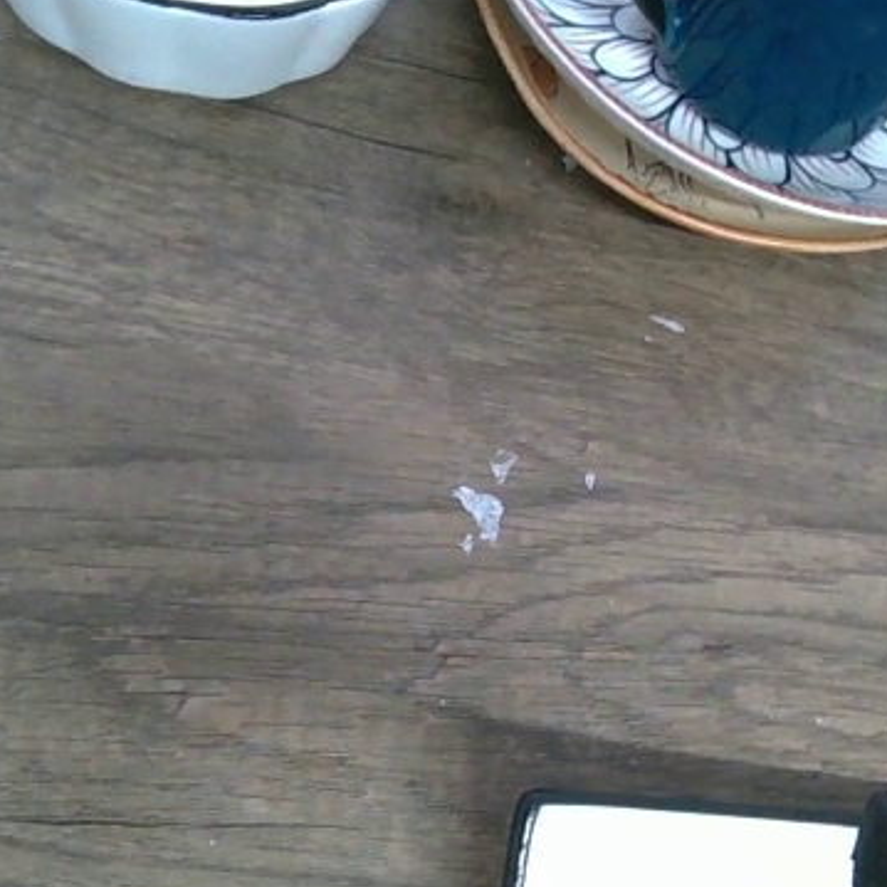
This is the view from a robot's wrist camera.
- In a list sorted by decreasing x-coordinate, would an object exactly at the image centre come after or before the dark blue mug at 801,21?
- After
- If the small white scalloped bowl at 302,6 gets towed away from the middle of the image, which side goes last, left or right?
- Right
